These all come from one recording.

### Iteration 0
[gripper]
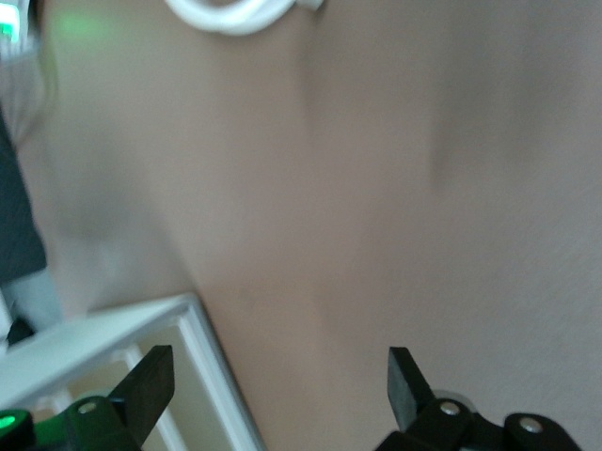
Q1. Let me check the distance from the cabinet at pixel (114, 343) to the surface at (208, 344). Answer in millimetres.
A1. 109 millimetres

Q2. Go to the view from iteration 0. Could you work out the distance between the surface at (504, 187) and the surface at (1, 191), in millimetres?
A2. 729 millimetres

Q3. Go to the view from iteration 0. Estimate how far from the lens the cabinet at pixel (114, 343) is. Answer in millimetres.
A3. 339 millimetres


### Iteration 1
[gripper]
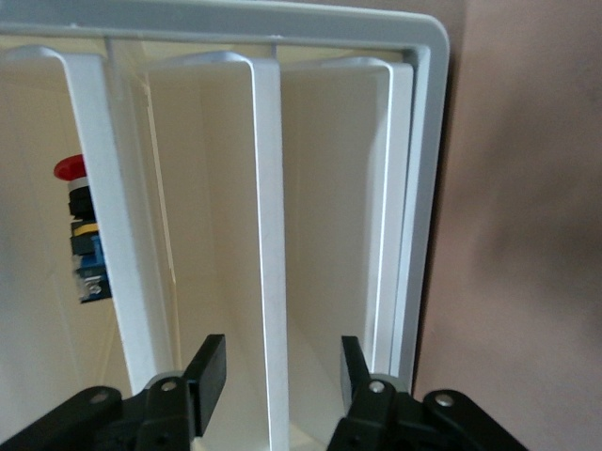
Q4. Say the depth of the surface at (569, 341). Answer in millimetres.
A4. 133 millimetres

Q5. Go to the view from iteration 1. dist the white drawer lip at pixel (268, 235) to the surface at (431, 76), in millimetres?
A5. 107 millimetres

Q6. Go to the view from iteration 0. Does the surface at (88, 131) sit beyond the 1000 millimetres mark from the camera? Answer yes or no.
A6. no

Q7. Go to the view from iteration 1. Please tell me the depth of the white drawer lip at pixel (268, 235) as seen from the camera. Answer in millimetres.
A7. 171 millimetres

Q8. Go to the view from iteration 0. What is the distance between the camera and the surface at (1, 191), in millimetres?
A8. 597 millimetres

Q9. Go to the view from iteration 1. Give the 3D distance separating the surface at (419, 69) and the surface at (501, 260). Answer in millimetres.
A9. 96 millimetres

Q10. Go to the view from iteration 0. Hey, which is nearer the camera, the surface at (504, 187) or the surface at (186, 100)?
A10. the surface at (504, 187)

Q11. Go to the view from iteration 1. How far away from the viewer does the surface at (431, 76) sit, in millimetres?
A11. 171 millimetres

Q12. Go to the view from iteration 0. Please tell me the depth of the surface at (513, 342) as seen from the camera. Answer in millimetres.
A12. 235 millimetres

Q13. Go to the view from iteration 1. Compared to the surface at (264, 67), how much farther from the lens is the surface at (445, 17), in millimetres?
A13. 26 millimetres

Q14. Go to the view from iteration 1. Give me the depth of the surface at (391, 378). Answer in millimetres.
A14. 168 millimetres

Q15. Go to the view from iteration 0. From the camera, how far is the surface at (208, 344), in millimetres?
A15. 420 millimetres

